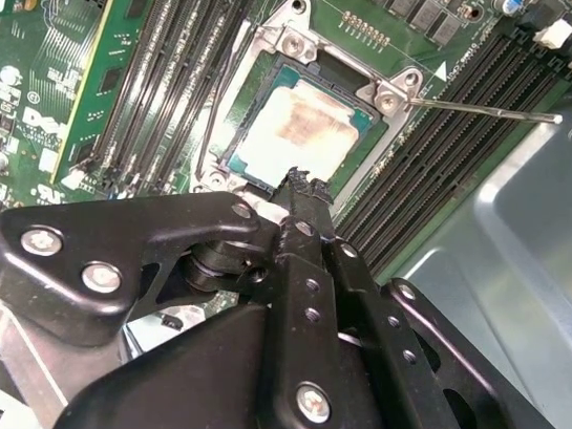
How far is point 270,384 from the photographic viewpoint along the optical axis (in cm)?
6.3

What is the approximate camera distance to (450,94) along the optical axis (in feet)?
0.60

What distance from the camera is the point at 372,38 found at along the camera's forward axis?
0.556 ft

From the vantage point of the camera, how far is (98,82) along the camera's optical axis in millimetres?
151

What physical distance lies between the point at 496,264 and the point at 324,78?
108mm

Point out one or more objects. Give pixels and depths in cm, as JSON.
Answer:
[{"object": "cpu", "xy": [299, 127], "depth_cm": 18.1}]

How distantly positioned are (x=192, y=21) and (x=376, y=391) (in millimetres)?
148

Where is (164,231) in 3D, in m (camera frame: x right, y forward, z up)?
(-0.026, 0.088, -0.004)

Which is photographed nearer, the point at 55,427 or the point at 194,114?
the point at 55,427

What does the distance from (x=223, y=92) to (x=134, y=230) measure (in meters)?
0.11

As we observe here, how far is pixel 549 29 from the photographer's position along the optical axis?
6.13 inches

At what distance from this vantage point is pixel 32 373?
0.201ft

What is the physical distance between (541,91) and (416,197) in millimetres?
68

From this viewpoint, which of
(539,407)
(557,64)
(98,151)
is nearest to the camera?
(539,407)

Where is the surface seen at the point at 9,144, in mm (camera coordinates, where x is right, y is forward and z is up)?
(-129, 190, 33)

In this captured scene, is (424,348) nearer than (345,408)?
No

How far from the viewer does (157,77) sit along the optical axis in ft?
0.57

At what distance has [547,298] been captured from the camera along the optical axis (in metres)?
0.15
